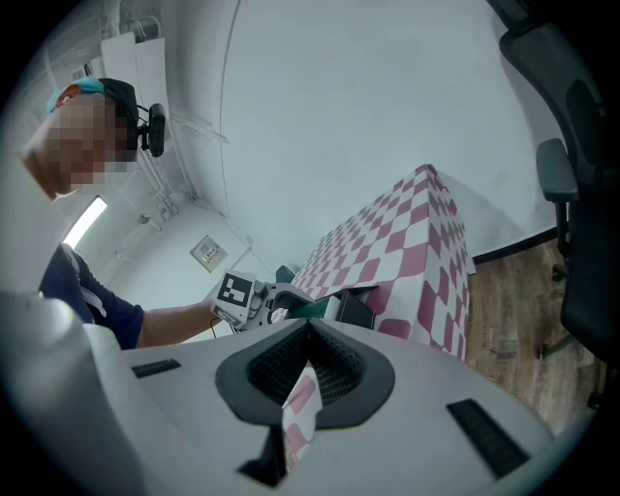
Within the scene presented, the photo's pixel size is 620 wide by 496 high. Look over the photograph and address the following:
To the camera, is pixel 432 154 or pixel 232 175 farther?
pixel 232 175

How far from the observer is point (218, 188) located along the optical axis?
181.1cm

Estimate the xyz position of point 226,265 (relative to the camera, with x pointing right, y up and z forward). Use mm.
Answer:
(-1525, -341, 2413)

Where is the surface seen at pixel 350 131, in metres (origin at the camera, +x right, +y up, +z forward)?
(0.197, 0.579, 0.604)

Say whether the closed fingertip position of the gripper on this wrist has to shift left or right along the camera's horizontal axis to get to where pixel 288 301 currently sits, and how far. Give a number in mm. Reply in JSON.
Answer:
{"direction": "left", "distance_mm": 43}

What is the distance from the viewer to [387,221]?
502 millimetres

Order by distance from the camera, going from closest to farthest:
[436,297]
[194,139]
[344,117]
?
[436,297]
[344,117]
[194,139]

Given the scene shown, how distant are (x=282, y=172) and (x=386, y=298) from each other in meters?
1.10

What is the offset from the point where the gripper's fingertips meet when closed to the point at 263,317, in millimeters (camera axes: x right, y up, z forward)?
(-79, -77, 142)

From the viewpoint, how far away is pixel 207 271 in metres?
2.24

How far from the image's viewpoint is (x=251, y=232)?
7.536 feet

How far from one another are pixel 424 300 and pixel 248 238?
2.74 meters

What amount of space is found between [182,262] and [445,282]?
10.340 feet

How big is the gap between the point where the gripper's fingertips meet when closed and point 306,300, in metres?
0.21

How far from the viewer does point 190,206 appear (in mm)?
2356

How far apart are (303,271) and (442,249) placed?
85.4 cm

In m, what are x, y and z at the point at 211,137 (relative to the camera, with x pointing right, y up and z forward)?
(-0.948, 1.055, 1.040)

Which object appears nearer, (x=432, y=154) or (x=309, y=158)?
(x=432, y=154)

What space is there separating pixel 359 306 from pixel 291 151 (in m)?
0.99

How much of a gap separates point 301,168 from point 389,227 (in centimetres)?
74.2

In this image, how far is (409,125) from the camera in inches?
17.55

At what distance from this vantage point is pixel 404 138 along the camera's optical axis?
498 mm

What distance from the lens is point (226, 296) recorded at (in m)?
0.21

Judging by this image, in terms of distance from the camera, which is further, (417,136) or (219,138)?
(219,138)

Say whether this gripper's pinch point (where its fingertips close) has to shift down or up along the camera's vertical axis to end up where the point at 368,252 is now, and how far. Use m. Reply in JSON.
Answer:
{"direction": "up", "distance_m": 0.035}

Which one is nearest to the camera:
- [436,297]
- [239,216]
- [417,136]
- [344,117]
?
[436,297]

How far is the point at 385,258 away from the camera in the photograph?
14.76 inches
